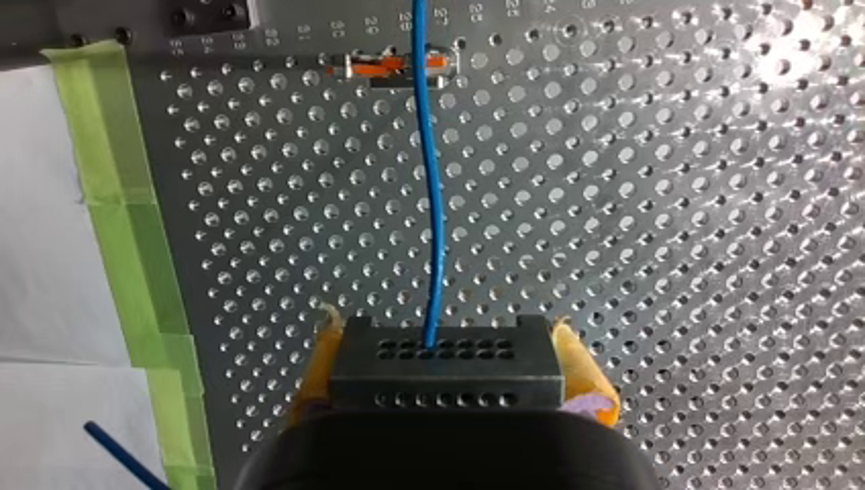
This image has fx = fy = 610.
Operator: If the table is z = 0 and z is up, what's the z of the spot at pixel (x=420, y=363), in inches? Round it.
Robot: 11
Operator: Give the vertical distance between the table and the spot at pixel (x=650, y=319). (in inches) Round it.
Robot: 0
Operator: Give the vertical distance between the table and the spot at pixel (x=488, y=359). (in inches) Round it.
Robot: 11
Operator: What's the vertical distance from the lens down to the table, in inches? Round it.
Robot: 14
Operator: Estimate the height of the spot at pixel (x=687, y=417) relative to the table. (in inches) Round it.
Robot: 0
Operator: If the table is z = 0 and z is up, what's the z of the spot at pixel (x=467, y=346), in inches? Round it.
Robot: 10
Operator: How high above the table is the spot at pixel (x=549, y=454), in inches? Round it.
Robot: 12
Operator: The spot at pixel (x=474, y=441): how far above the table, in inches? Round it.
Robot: 12
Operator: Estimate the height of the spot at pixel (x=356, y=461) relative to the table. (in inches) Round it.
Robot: 12
